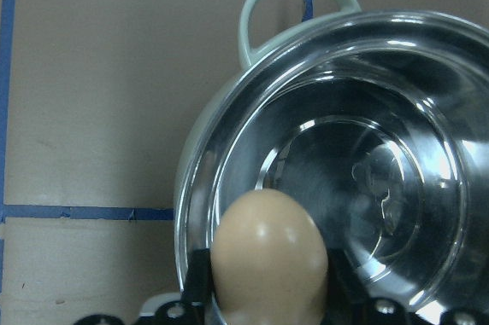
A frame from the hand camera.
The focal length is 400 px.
The separation between the fingertips and the brown egg located at (269, 255) measures 30 millimetres.
